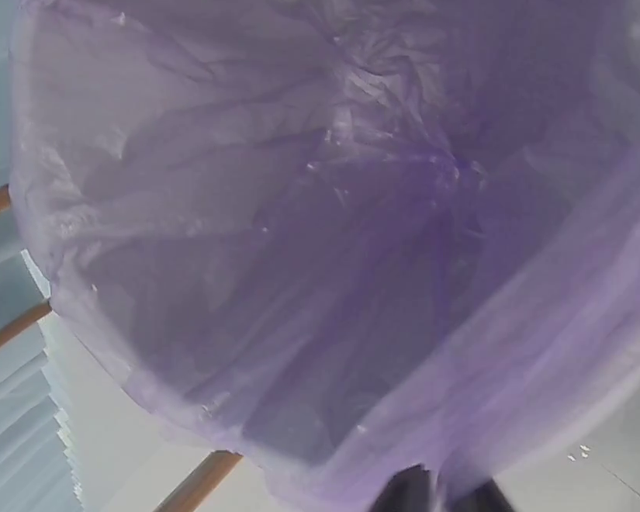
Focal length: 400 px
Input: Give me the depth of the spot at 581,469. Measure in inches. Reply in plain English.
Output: The photo places the spot at 581,469 at a depth of 14.3 in.
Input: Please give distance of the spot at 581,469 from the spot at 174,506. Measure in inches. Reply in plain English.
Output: The spot at 174,506 lies at a distance from the spot at 581,469 of about 17.5 in.
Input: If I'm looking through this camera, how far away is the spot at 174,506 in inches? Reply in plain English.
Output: From the lens, the spot at 174,506 is about 13.7 in away.
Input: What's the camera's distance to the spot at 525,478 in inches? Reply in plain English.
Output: The camera's distance to the spot at 525,478 comes out to 16.2 in.
